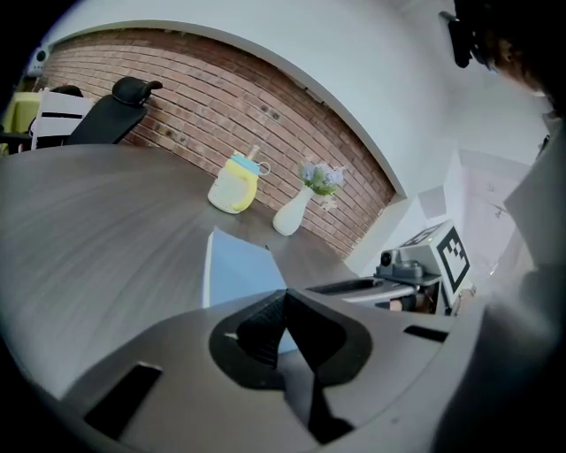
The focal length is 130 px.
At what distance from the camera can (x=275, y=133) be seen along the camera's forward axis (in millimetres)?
604

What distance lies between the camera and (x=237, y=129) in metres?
0.559

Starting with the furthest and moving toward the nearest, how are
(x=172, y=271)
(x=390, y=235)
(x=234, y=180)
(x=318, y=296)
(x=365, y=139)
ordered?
(x=390, y=235)
(x=365, y=139)
(x=234, y=180)
(x=172, y=271)
(x=318, y=296)

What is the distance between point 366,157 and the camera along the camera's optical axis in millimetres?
744

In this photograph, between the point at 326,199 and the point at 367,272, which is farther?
the point at 367,272

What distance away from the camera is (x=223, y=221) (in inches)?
12.64

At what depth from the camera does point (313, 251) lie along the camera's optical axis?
559 millimetres

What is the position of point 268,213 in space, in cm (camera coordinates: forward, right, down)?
(64.6, -7.4, -6.1)

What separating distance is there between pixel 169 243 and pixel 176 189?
0.213 metres

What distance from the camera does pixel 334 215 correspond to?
0.878 m

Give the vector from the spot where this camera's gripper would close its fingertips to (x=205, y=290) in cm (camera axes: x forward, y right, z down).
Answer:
(3.4, -10.6, 2.8)

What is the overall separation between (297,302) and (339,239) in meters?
0.976

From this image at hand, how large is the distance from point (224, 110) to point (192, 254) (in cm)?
71.1

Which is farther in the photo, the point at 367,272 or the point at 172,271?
the point at 367,272

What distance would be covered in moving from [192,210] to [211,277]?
18.9 cm

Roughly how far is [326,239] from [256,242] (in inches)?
28.53

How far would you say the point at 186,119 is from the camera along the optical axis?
47.1cm

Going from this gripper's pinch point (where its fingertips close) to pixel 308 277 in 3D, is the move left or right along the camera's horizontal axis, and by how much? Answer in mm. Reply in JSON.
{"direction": "right", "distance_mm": 58}

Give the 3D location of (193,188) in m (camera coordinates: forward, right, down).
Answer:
(0.367, -0.286, -0.121)

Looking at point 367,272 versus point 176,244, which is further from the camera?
point 367,272

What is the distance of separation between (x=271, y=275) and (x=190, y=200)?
27.4 cm

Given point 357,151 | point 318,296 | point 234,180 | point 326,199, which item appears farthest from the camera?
point 357,151

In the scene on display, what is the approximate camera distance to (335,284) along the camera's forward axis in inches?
6.03

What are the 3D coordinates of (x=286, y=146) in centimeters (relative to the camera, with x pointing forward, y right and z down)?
(64.4, 1.8, -42.2)

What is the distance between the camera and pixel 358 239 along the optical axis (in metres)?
1.019

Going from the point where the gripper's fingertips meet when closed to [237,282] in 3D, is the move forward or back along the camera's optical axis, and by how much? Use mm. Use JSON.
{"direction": "forward", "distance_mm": 69}

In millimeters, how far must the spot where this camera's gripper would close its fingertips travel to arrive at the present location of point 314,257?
411
